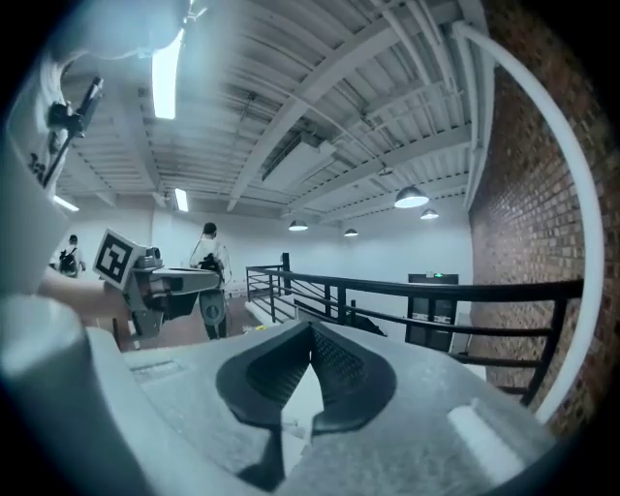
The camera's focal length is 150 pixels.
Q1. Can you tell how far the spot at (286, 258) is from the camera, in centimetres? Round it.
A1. 410

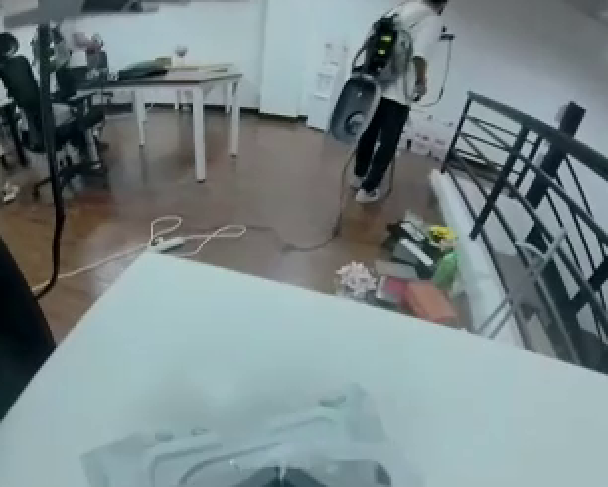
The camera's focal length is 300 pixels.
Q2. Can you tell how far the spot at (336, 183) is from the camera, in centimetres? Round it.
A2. 276

